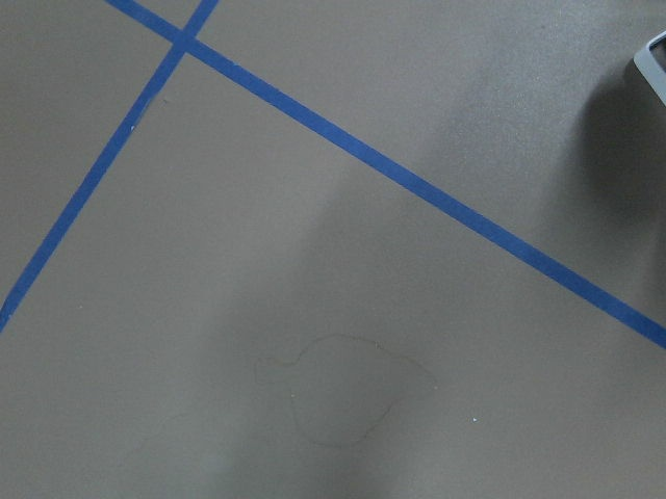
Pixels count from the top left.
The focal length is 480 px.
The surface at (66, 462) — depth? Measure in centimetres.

29.8 cm

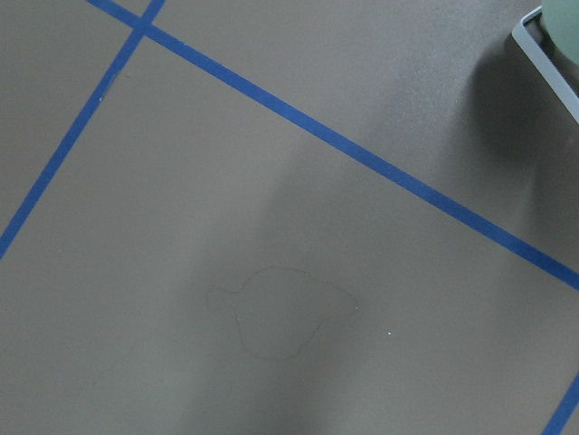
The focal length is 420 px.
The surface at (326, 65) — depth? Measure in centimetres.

30.4 cm

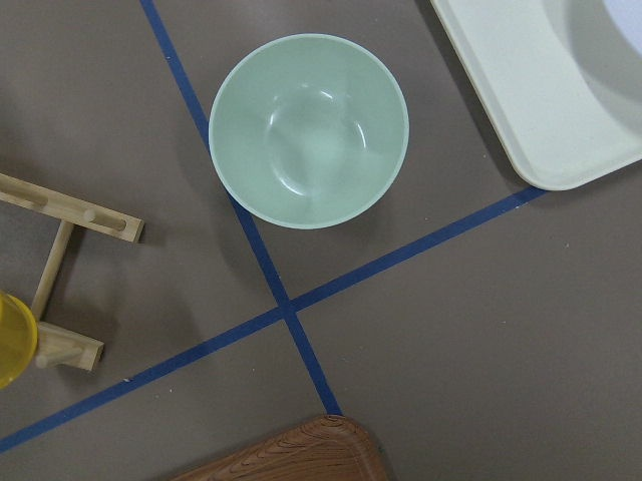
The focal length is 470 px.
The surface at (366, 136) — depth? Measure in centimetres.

34.3 cm

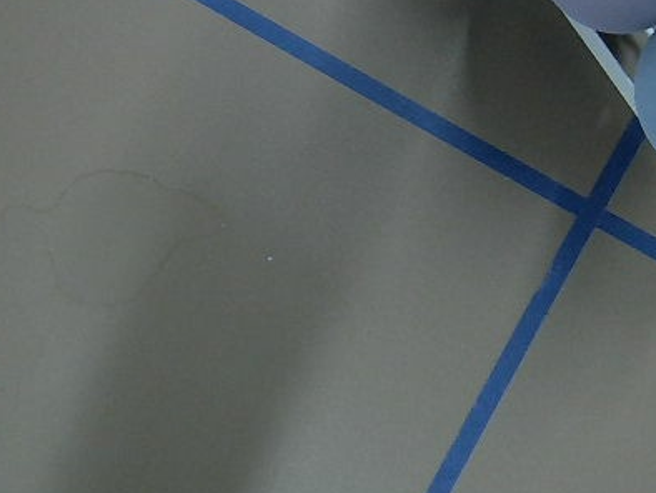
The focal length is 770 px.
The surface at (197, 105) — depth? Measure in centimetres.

37.5 cm

